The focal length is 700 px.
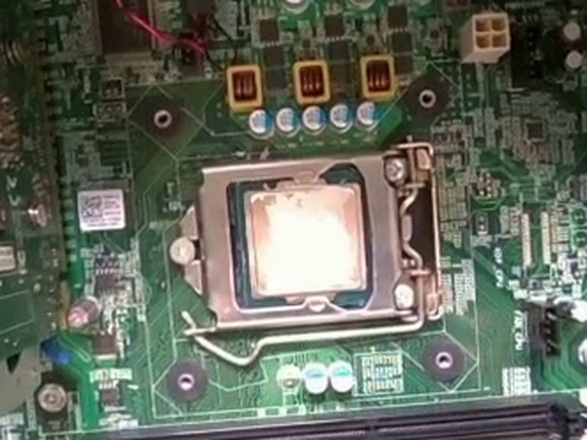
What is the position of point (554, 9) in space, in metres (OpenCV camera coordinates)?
(0.074, -0.059, 0.204)

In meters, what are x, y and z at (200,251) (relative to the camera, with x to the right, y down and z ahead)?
(-0.026, 0.009, 0.197)

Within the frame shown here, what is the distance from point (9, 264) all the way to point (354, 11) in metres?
0.12

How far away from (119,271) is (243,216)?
39mm

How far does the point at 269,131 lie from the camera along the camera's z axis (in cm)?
19.8

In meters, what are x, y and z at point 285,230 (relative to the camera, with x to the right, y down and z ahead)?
(-0.002, 0.003, 0.196)

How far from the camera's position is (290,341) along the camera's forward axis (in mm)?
199

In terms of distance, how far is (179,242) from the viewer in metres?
0.20

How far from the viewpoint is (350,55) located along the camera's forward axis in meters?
0.20

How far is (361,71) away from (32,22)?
9.0 centimetres

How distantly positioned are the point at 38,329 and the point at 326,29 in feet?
0.37

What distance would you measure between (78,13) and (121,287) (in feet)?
0.26

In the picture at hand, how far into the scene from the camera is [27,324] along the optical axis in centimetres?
16.2

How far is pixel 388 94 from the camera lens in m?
0.20

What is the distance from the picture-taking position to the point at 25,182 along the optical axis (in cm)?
17.1

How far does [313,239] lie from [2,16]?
97 mm

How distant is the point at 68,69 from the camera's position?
0.20m

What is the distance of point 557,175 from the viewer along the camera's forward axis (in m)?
0.20
